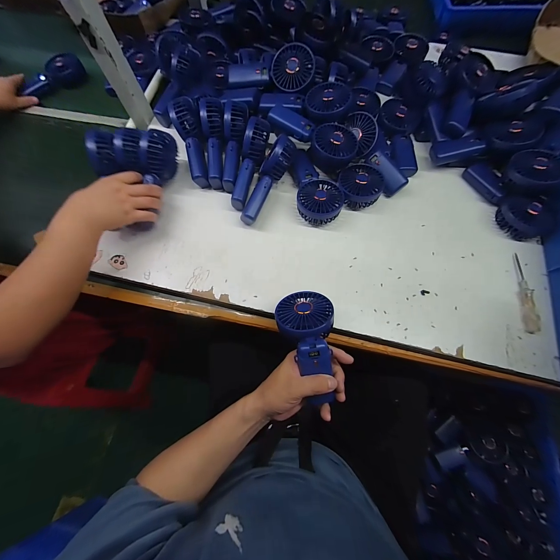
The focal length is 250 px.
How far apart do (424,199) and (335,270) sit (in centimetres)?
25.5

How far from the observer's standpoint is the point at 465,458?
66.2 centimetres

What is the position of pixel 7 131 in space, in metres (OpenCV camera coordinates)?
(-0.703, -0.384, 0.657)

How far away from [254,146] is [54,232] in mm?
368

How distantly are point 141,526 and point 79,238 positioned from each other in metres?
0.373

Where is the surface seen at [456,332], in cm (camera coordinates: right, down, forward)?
(29.9, 8.9, 43.2)

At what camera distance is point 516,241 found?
48.7 centimetres

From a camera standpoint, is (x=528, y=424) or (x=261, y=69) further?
(x=528, y=424)

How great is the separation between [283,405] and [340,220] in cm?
35.6

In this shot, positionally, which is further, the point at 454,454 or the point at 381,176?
the point at 454,454

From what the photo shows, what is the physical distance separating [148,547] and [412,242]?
555mm

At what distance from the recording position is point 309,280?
0.471 metres

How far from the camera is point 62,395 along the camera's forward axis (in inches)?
28.51

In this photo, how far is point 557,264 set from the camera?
448mm

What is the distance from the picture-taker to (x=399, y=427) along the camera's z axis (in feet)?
1.626

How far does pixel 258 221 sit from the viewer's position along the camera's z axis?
51.1cm

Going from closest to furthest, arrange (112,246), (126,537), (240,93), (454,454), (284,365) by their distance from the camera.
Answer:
1. (126,537)
2. (284,365)
3. (112,246)
4. (240,93)
5. (454,454)

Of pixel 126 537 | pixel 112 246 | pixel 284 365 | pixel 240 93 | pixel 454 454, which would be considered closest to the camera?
pixel 126 537

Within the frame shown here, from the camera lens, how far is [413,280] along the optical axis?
0.464 m

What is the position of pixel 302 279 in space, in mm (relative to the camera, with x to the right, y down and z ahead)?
(42, -2, 473)

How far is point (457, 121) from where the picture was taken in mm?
529

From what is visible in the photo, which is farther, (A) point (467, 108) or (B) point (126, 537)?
(A) point (467, 108)

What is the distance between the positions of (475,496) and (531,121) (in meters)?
0.862
